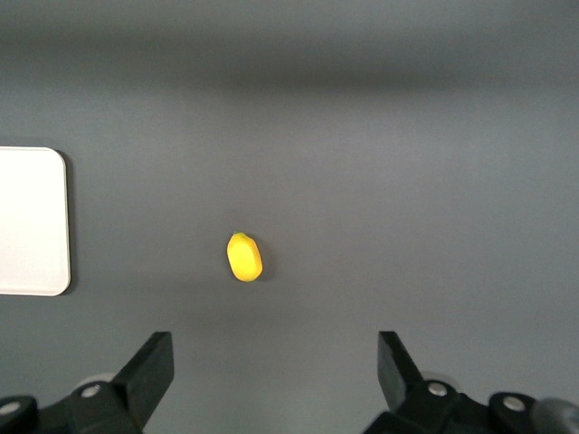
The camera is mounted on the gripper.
What is the depth value of the point at (252, 75)? Give it in cm. Return JSON.
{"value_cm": 56.2}
Give the depth of the point at (459, 92) relative to the camera. Give it in cm. Return JSON.
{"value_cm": 56.5}
I'm trying to tell which is farther from the camera, the point at (166, 365) or the point at (185, 261). Return JSON.
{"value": "point at (185, 261)"}
Now find how far the point at (459, 92) is from the point at (281, 190). Give it in cm. Return JSON.
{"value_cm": 31.7}
